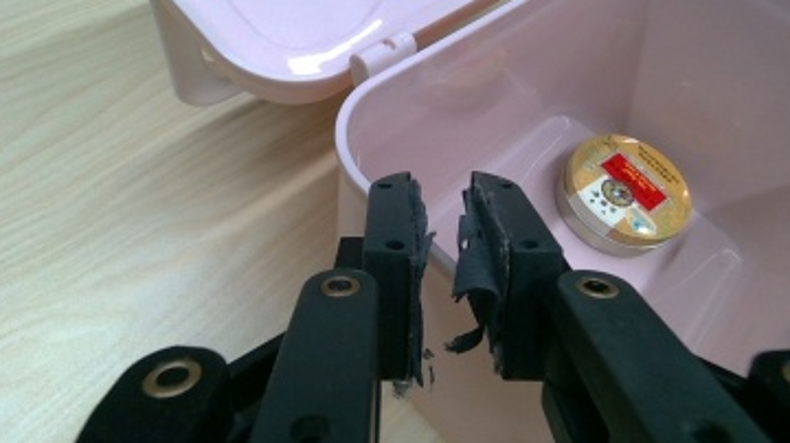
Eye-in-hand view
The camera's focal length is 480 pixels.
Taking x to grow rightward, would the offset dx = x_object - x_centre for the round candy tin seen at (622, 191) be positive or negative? Positive.
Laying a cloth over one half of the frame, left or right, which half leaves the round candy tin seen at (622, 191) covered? Right.
